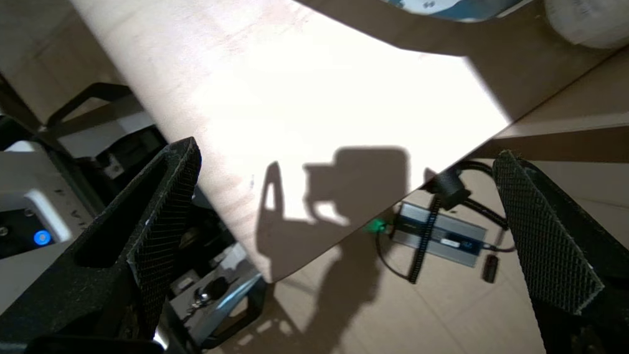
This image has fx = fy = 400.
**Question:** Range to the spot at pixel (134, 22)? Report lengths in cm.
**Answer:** The camera is 28.4 centimetres from the spot at pixel (134, 22).

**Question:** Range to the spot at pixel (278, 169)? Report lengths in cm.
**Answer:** The camera is 28.4 centimetres from the spot at pixel (278, 169).

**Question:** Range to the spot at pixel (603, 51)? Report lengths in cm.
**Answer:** The camera is 26.7 centimetres from the spot at pixel (603, 51).

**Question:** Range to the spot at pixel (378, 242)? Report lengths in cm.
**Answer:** The camera is 103.4 centimetres from the spot at pixel (378, 242).

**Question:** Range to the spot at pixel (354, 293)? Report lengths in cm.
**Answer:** The camera is 105.4 centimetres from the spot at pixel (354, 293).

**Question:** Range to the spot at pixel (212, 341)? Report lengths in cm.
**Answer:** The camera is 85.8 centimetres from the spot at pixel (212, 341).

